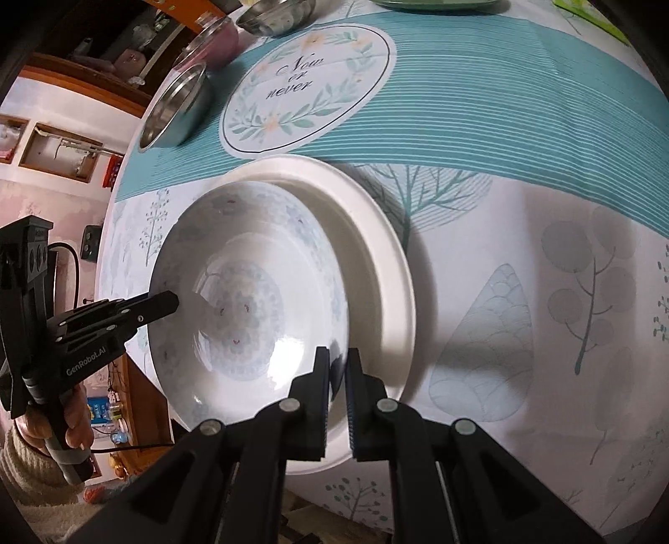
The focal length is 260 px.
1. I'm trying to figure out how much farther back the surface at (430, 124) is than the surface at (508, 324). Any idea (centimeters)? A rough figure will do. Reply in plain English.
It's 2 cm deeper.
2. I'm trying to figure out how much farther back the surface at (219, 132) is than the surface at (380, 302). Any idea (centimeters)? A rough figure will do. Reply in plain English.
It's 10 cm deeper.
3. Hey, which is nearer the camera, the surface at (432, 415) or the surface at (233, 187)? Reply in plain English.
Should be the surface at (432, 415).
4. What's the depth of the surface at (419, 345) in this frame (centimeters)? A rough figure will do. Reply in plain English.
About 13 cm from the camera.
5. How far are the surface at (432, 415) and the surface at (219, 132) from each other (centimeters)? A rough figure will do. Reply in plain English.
Looks like 32 cm.
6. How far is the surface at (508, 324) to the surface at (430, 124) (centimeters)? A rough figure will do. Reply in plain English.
Best guess: 13 cm.
